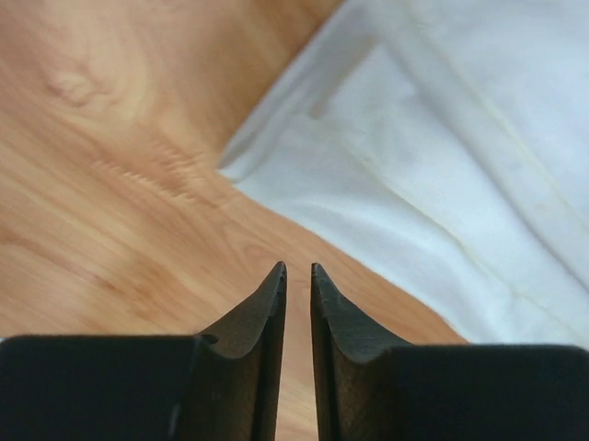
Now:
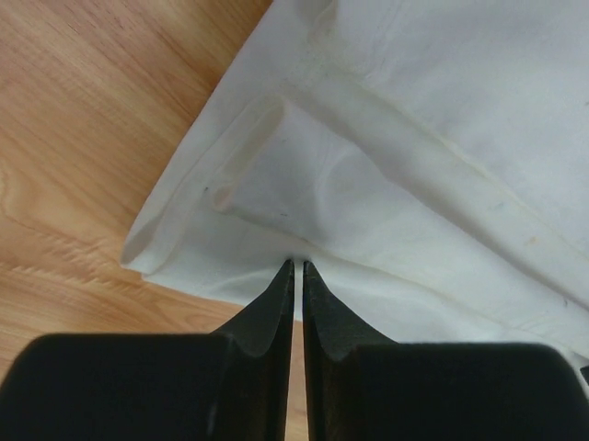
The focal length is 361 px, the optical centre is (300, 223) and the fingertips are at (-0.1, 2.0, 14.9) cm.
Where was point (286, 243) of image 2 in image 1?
[352, 165]
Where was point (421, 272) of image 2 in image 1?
[450, 215]
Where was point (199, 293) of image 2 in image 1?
[271, 206]
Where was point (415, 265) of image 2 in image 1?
[447, 205]
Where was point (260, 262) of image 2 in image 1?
[328, 183]
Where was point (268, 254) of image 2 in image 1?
[336, 174]
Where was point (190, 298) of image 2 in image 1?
[257, 219]
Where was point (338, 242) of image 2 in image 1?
[393, 167]
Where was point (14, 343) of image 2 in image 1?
[99, 253]
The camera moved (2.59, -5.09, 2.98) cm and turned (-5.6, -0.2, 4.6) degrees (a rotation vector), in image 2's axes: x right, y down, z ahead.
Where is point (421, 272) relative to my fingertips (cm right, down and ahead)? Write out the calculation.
Match in image 1: (450, 215)
Lens distortion: small
Without the rotation = (450, 215) rotated by (5.6, 0.2, -4.6) degrees = (450, 167)
Parallax in y = 167 - 272 = -105 px
Pixels from centre = 167 - 223 = -56 px
Depth = (focal length * move down - pixels from centre * move ahead) / parallax = (361 * (-5.09) - (-56) * 2.98) / (-105) = (-1837.49 - (-166.88)) / (-105) = -1670.61 / (-105) = 15.9 cm
Right of the camera = (x - centre x) * depth / focal length = (421 - 300) * 15.9 / 361 = 5.3 cm
Down from the camera = (y - centre y) * depth / focal length = (272 - 223) * 15.9 / 361 = 2.2 cm
Offset = (right, down, depth) - fingertips = (5.3, 2.2, 15.9) - (-0.1, 2.0, 14.9) = (5.4, 0.2, 1.0) cm
Would the fingertips close on that exact spot? no
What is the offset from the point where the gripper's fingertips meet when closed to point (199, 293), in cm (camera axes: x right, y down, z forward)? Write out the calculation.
Match in image 1: (271, 206)
Lens distortion: small
Without the rotation = (271, 206) rotated by (5.6, 0.2, -4.6) degrees = (269, 173)
Parallax in y = 173 - 293 = -120 px
Pixels from centre = 173 - 223 = -50 px
Depth = (focal length * move down - pixels from centre * move ahead) / parallax = (361 * (-5.09) - (-50) * 2.98) / (-120) = (-1837.49 - (-149)) / (-120) = -1688.49 / (-120) = 14.1 cm
Right of the camera = (x - centre x) * depth / focal length = (199 - 300) * 14.1 / 361 = -3.9 cm
Down from the camera = (y - centre y) * depth / focal length = (293 - 223) * 14.1 / 361 = 2.7 cm
Offset = (right, down, depth) - fingertips = (-3.9, 2.7, 14.1) - (-0.1, 2.0, 14.9) = (-3.8, 0.7, -0.8) cm
Would the fingertips close on that exact spot? maybe
